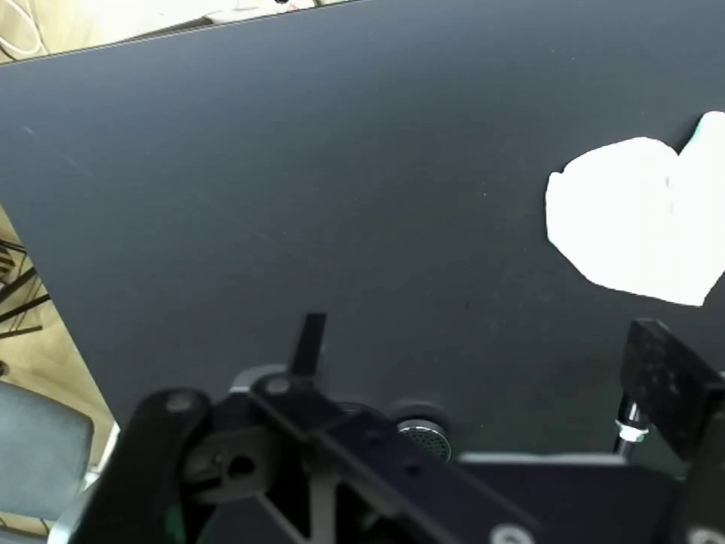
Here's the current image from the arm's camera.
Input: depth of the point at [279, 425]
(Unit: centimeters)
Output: 10.4 centimeters.
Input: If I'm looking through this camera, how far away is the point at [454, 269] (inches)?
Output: 26.3 inches.
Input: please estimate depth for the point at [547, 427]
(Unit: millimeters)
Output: 780 millimeters.
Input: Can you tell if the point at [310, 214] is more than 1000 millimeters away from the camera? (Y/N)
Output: N.
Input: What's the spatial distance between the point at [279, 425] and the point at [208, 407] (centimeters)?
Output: 1.6 centimeters.
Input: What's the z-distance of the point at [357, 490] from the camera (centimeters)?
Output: 8.6 centimeters.
